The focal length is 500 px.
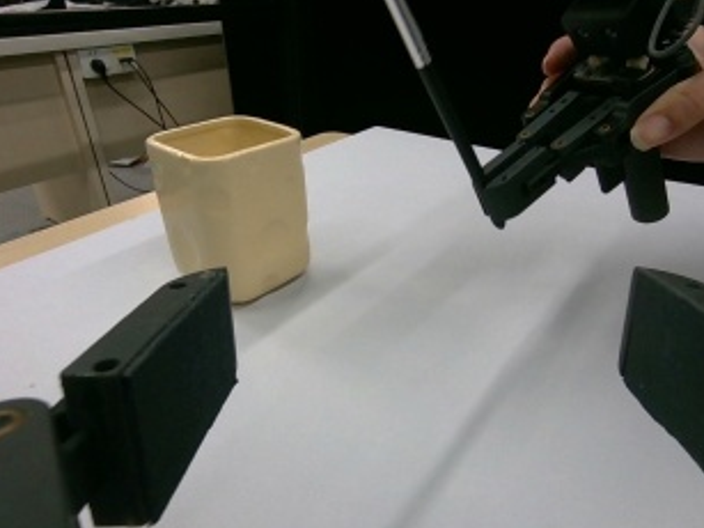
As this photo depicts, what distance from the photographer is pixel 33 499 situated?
0.165 feet

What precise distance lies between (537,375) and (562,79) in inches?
7.04

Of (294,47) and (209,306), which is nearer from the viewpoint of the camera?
(209,306)

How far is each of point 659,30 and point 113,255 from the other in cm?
42.1

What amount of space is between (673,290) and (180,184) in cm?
29.4

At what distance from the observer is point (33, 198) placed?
211.1 centimetres

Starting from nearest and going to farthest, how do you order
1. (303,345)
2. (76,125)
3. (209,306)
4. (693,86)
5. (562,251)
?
(209,306) → (693,86) → (303,345) → (562,251) → (76,125)

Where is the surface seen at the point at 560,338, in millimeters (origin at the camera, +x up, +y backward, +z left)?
(-49, -316, -137)

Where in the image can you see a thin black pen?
(436, 83)

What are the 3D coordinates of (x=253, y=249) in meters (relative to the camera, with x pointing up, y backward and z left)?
(0.010, -0.339, 0.065)

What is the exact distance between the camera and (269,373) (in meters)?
0.301

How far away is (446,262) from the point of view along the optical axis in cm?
40.5

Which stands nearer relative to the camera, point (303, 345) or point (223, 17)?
point (303, 345)

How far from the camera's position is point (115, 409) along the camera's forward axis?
66 millimetres

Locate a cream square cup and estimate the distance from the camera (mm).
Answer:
[232,205], 316 mm

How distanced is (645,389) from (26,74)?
174.5cm

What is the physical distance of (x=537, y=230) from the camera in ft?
1.475

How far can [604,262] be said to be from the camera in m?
0.397

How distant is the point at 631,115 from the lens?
0.244 metres
